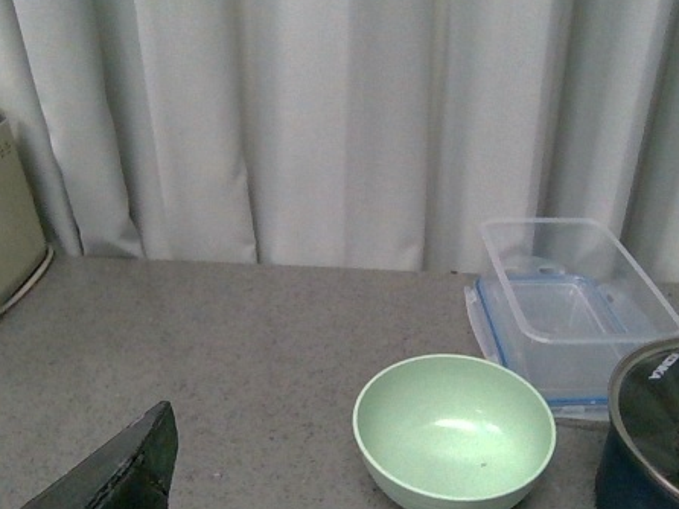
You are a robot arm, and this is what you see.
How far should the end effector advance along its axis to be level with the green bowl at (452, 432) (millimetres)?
Close to 259 millimetres.
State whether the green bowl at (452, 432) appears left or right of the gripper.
Easy: right.
